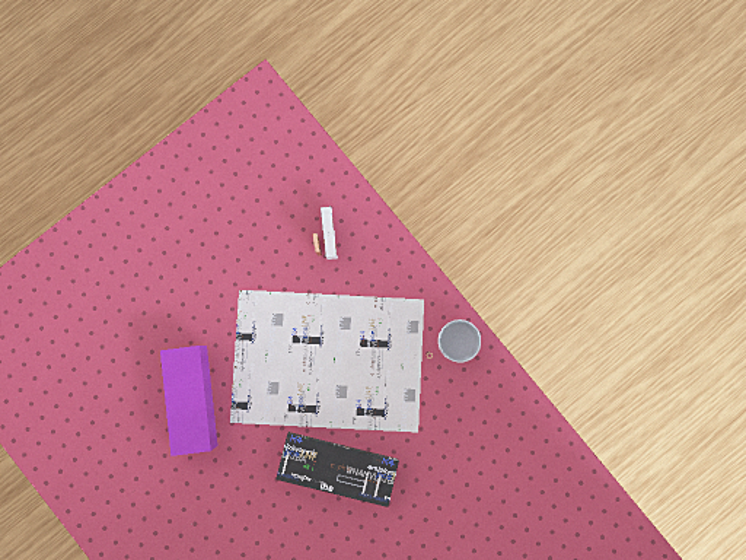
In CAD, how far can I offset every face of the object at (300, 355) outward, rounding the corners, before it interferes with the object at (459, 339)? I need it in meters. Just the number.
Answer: 0.025
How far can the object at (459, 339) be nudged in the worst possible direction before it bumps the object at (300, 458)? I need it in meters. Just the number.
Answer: 0.174
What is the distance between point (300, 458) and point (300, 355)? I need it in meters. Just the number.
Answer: 0.160
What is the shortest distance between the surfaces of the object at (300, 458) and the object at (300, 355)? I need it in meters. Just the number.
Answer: 0.009
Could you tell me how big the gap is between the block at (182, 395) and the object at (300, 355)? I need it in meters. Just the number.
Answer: 0.023
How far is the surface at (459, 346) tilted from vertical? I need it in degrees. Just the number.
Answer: 90
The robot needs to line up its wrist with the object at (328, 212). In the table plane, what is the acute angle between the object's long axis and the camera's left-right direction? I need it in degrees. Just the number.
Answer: 83
